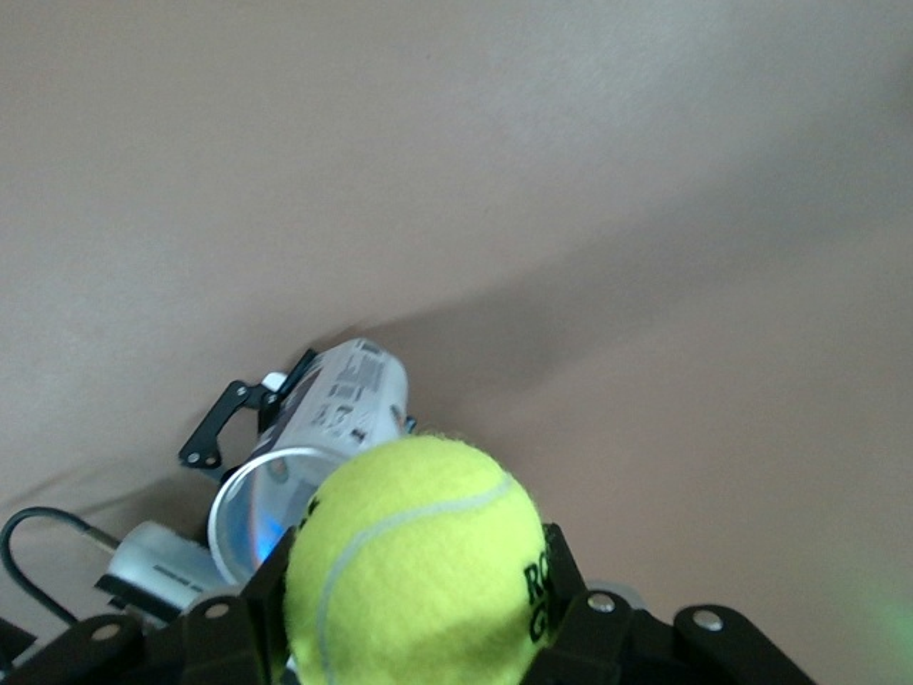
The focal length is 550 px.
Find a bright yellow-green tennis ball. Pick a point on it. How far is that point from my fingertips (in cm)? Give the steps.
Where the fingertips would meet: pixel (423, 545), depth ≈ 16.4 cm
Bright yellow-green tennis ball: pixel (417, 578), depth ≈ 11.7 cm
Ahead = object depth − fingertip depth = 11.7 − 16.4 = -4.7 cm
Right of the fingertips ≈ 0.2 cm
Down from the fingertips ≈ -1.0 cm
Distance = √(ahead² + right² + down²) = √((-4.7)² + 0.2² + (-1.0)²) = 4.8 cm
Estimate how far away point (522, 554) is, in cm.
12.6
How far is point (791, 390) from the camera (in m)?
0.445
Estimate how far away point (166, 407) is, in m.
0.415
